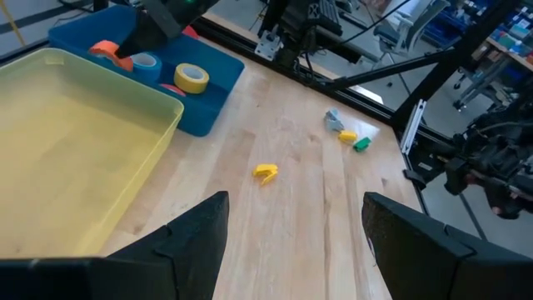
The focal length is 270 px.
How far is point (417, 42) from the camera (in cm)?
364.9
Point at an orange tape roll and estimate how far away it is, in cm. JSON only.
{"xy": [104, 48], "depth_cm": 39.4}
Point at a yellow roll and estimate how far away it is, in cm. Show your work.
Pixel: (191, 76)
Edge pixels: (175, 74), (206, 82)
Apparent span = √((206 − 175)² + (82 − 74)²) = 32 px
Actual span ≈ 5.6 cm
Distance from the camera = focal length × actual span / apparent span = 270 × 5.6 / 32 = 47.2 cm
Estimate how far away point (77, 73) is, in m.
0.36
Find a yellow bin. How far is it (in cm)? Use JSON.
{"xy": [87, 123], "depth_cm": 36.5}
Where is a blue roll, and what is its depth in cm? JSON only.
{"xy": [146, 62], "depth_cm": 46.9}
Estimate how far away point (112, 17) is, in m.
0.48
